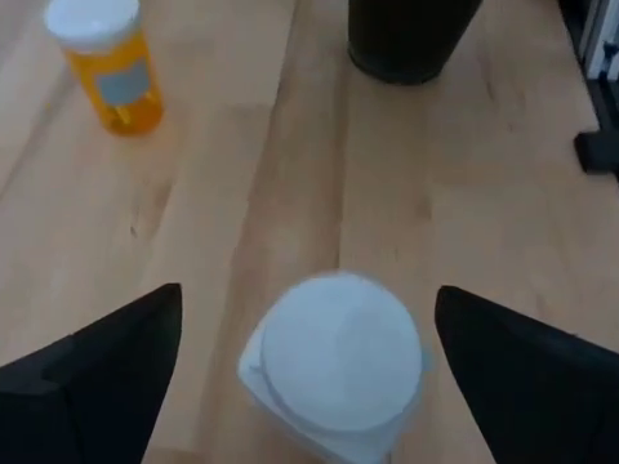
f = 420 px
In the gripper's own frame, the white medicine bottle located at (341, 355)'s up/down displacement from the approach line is 0.6cm down.
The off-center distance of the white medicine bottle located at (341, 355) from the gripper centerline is 0.5cm to the right.
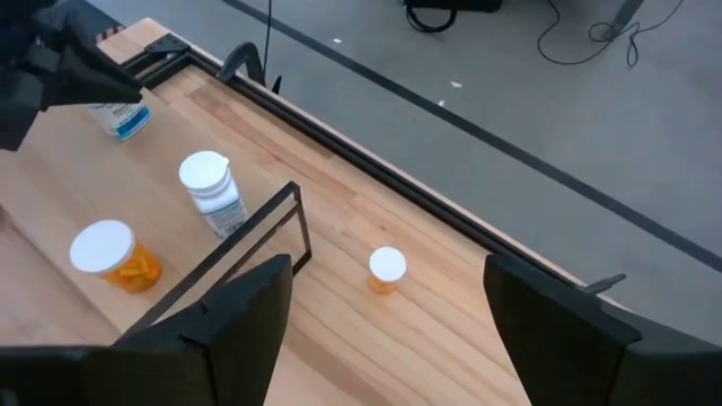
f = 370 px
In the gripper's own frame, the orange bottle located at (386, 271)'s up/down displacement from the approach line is 17.4cm down.
